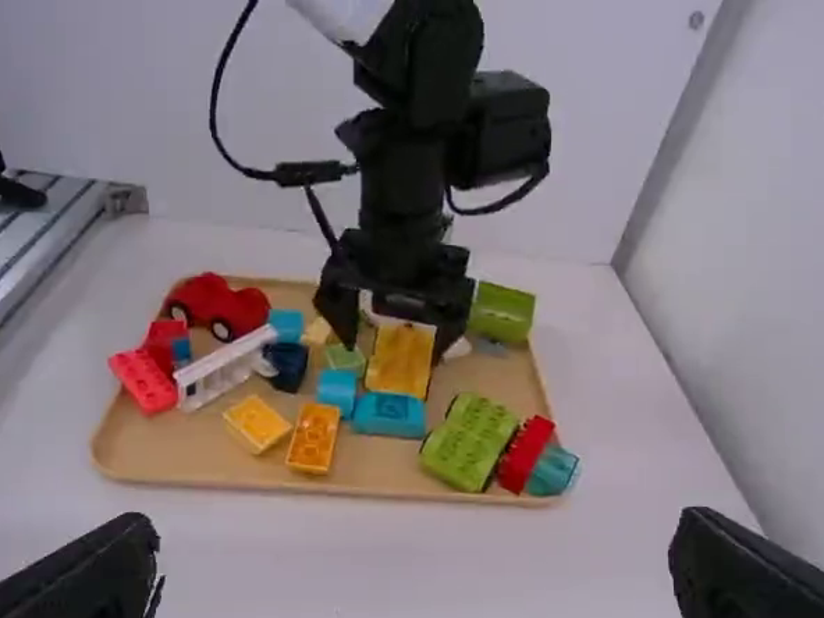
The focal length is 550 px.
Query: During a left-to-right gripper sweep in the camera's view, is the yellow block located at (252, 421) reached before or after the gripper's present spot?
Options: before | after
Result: before
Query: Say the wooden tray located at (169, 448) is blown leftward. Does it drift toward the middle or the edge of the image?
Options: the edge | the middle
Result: the edge
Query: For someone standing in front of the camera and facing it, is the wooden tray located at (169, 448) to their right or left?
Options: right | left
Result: right
